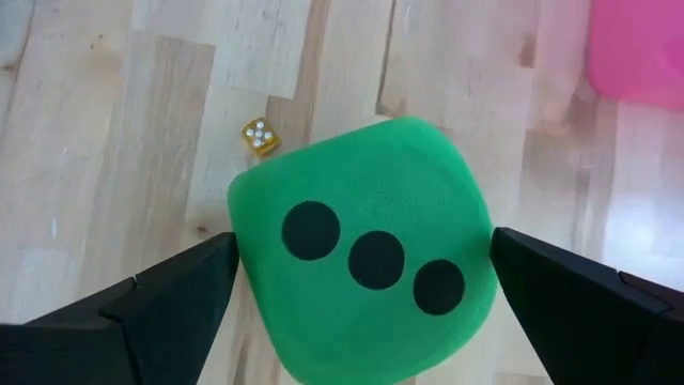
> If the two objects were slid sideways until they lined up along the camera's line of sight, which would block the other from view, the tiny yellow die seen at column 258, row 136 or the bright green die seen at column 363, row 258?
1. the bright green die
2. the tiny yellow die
1.
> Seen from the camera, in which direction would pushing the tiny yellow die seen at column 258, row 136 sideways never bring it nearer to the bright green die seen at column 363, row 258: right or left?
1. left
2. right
1.
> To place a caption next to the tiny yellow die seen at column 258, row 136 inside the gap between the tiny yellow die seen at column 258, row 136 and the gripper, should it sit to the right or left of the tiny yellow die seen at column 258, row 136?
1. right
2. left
1.
